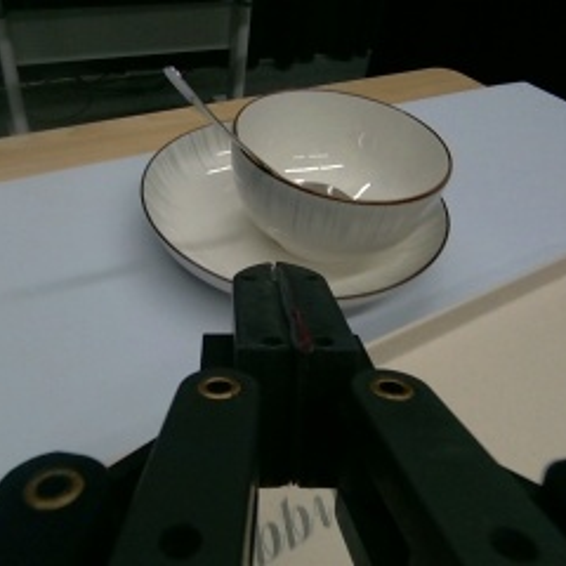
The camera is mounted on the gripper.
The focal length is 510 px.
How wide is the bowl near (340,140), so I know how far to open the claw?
0.11 m
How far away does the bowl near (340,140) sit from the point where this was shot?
0.31 m
